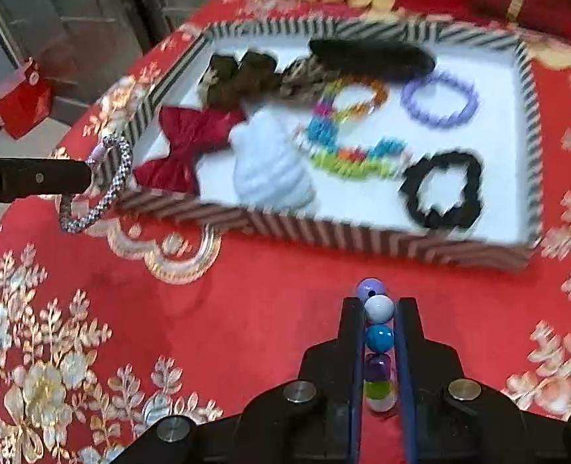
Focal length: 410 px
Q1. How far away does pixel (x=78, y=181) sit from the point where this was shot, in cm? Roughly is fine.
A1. roughly 22 centimetres

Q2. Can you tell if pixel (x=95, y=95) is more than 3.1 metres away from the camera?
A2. no

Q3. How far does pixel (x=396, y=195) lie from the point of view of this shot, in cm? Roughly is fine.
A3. roughly 28 centimetres

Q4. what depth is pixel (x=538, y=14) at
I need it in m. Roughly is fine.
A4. roughly 0.34 metres

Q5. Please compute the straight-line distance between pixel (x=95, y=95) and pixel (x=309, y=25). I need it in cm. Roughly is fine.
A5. roughly 180 centimetres

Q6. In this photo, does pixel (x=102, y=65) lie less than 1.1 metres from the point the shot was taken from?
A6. no

